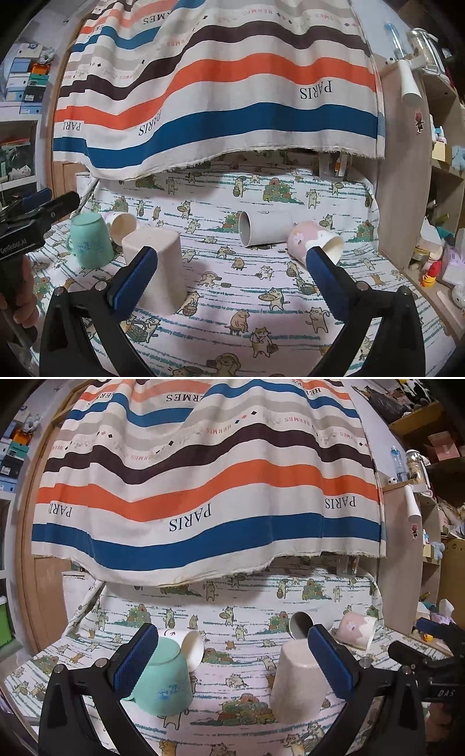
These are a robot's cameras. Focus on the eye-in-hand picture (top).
Between the pink cup @ (312, 242) and the grey cup @ (262, 228), the one lying at greater depth is the grey cup.
Between the point at (287, 104) and the point at (330, 248), the more distant from the lens is the point at (287, 104).
The point at (312, 229) appears at a camera distance of 0.300 metres.
Of the point at (249, 155) and the point at (212, 196), the more distant from the viewpoint is the point at (249, 155).
